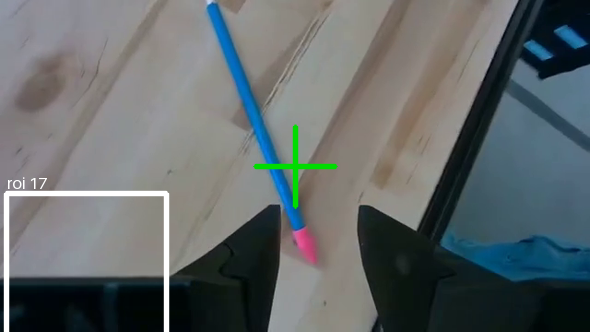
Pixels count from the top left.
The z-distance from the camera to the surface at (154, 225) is 18 cm.
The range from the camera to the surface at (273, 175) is 19 cm.
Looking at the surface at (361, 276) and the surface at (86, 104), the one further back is the surface at (361, 276).
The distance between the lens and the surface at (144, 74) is 18 cm.
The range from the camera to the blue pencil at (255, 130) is 19 cm.
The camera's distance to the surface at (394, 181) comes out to 21 cm.
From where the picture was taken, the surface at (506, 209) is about 127 cm away.
